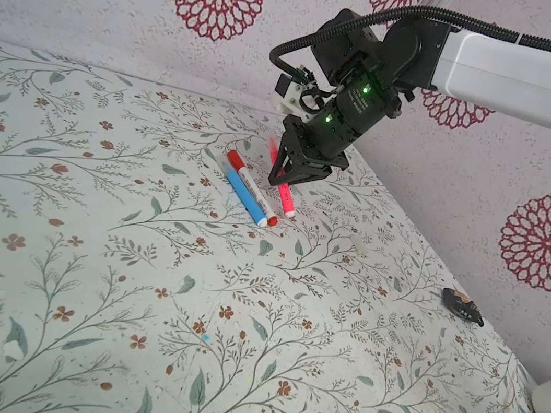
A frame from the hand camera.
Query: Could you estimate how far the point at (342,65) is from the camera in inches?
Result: About 16in.
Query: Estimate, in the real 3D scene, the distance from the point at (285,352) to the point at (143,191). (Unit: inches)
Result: Around 10in, point to point.
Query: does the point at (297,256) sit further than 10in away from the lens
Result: yes
